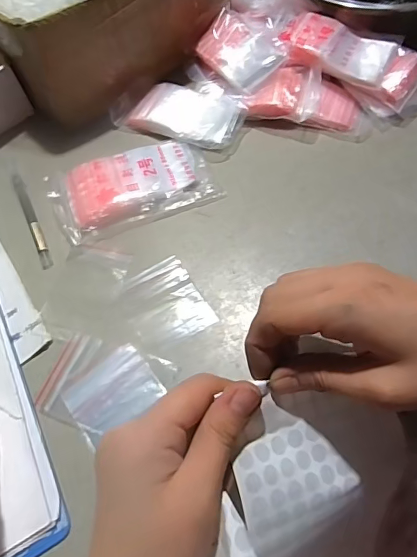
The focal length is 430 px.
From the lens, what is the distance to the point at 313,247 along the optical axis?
364 mm

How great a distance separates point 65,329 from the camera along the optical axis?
1.156 ft

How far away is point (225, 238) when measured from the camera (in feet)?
1.226

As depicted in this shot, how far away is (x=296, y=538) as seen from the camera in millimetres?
260

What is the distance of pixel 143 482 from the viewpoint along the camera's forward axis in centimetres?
22.2

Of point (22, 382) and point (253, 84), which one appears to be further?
point (253, 84)

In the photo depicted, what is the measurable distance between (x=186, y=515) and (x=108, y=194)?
0.870ft

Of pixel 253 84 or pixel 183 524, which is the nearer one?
pixel 183 524

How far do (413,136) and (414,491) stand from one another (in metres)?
0.323

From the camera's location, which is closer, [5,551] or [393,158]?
[5,551]

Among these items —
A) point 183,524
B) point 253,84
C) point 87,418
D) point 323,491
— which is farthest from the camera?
point 253,84

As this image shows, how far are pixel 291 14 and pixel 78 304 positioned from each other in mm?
377

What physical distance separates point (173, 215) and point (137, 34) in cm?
19.5

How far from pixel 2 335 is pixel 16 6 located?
0.323 m

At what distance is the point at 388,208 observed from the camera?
370 millimetres

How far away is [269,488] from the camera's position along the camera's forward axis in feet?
0.835

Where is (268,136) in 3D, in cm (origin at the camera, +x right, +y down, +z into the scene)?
(6.2, -14.7, 42.4)

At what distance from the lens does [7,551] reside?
0.951ft

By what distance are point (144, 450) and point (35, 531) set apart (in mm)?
120

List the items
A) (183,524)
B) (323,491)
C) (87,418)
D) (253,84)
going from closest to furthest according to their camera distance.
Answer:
(183,524) → (323,491) → (87,418) → (253,84)

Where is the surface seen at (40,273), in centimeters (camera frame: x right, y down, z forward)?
(-14.7, -0.6, 38.0)

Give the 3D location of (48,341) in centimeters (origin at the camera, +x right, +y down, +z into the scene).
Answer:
(-12.6, 4.7, 35.0)

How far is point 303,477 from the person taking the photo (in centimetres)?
26.4
